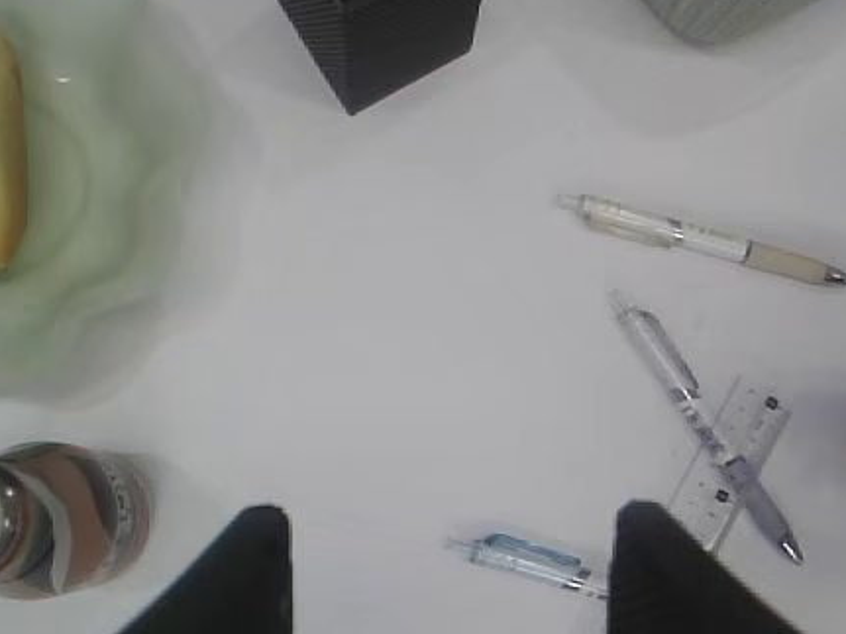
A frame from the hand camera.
The gripper, to aim squarely at the black pen holder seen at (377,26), must move in the image up.
Lining my fingers up with the black pen holder takes a sideways move of 27 mm left.
The bottle seen at (42,519) lies roughly 232 mm from the fingertips.
The side offset from the fingertips to the grey pen seen at (648,332) works out to 96 mm right.
